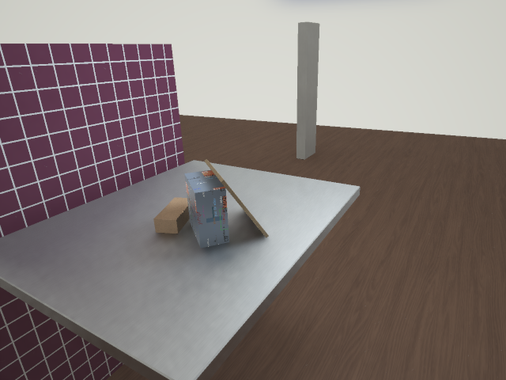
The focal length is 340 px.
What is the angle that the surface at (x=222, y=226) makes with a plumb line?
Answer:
0°.
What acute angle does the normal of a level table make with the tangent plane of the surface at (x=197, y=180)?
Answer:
90°.
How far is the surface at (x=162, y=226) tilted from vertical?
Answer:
0°.
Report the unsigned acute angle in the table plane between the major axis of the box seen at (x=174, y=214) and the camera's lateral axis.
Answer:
80°.
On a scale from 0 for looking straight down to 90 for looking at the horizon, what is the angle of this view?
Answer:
68°.
